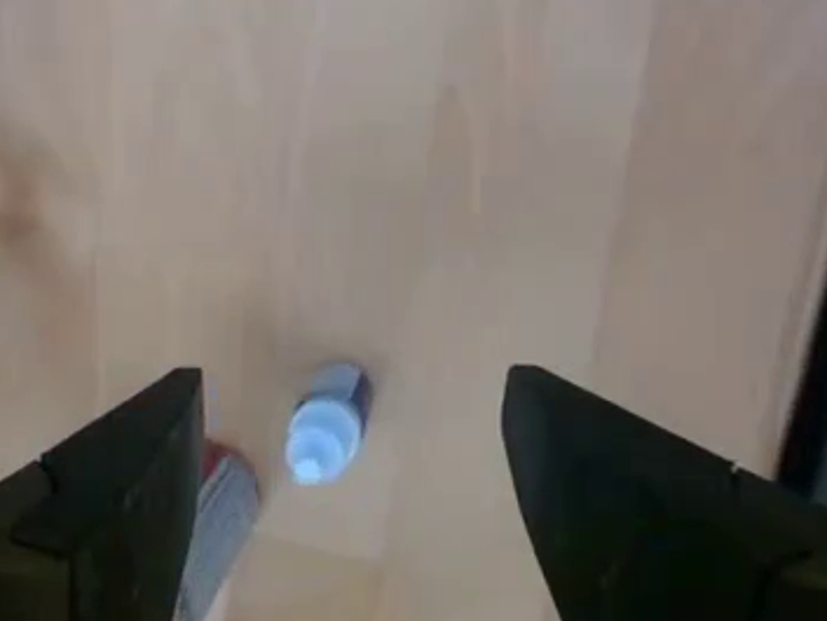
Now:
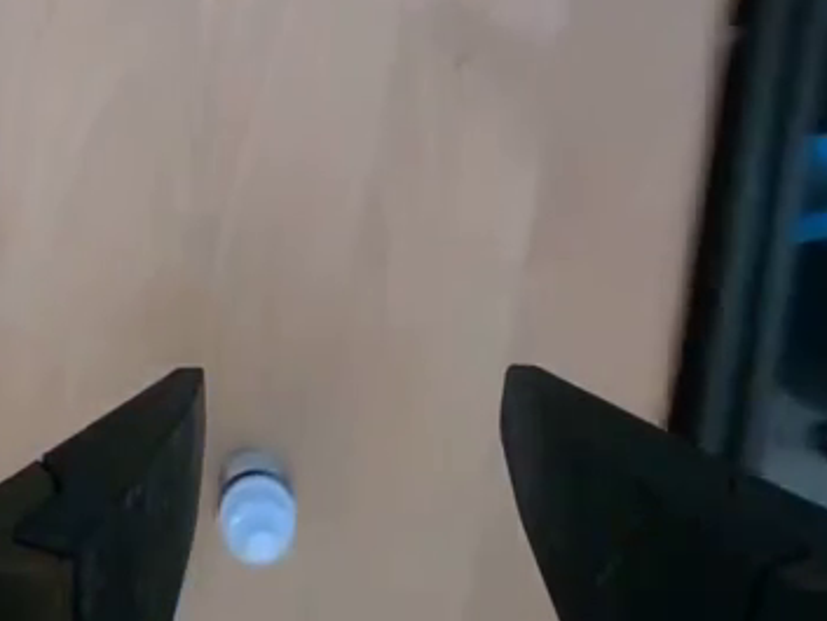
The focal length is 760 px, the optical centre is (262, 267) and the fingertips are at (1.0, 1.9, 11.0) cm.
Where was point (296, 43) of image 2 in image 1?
out of view
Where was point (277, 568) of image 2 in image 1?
[340, 484]
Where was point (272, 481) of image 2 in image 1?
[338, 404]
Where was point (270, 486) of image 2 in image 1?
[333, 409]
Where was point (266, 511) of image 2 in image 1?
[318, 438]
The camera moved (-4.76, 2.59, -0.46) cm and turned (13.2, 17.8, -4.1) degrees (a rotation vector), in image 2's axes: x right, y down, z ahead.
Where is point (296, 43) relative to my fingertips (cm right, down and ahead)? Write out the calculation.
In image 1: out of view, so can't triangulate
Estimated depth ≈ 23.2 cm
Right of the camera = (x - centre x) × depth / focal length = (296 - 262) × 23.2 / 760 = 1.0 cm
Down from the camera = (y - centre y) × depth / focal length = (43 - 267) × 23.2 / 760 = -6.8 cm
Offset = (right, down, depth) - fingertips = (1.0, -6.8, 23.2) - (1.0, 1.9, 11.0) = (0.0, -8.7, 12.2) cm
Would closing now pinch that exact spot? no
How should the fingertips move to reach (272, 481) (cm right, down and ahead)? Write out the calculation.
In image 1: (338, 404)
Lens distortion: small
Corrected for the turn = (338, 404) rotated by (-13.2, -17.8, 4.1) degrees = (77, 599)
Disparity in x = 77 - 272 = -195 px
Pixels from centre = 77 - 262 = -185 px
Depth = (focal length × move right - pixels from centre × move ahead) / disparity = (760 × (-4.76) - (-185) × (-0.46)) / (-195) = (-3617.6 - 85.1) / (-195) = -3702.7 / (-195) = 19.0 cm
Right of the camera = (x - centre x) × depth / focal length = (272 - 262) × 19.0 / 760 = 0.2 cm
Down from the camera = (y - centre y) × depth / focal length = (481 - 267) × 19.0 / 760 = 5.3 cm
Offset = (right, down, depth) - fingertips = (0.2, 5.3, 19.0) - (1.0, 1.9, 11.0) = (-0.8, 3.4, 8.0) cm
Would closing now pinch that exact spot? no
